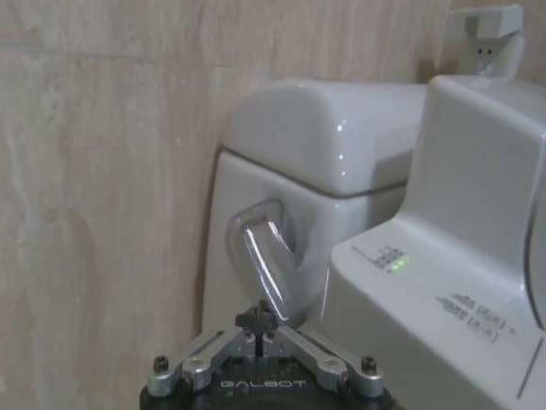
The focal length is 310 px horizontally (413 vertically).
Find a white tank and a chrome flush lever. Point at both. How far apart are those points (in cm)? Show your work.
White tank: at (318, 152), depth ≈ 24.8 cm
Chrome flush lever: at (264, 263), depth ≈ 24.0 cm
Offset in the image plane ≈ 7.9 cm
Depth offset = 24.8 − 24.0 = 0.8 cm
Straight-line distance = √(offset in the image plane² + depth offset²) = √(7.9² + 0.8²) = 7.9 cm
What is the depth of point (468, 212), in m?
0.194
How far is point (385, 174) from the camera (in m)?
0.268
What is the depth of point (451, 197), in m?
0.201
